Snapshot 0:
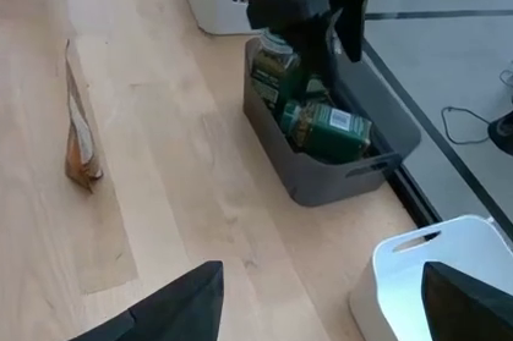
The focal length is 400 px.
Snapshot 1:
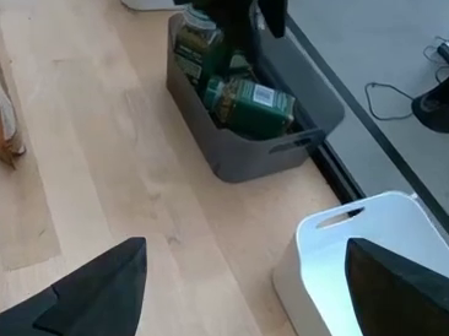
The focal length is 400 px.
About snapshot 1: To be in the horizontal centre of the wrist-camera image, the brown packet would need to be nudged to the right.
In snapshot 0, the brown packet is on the left.
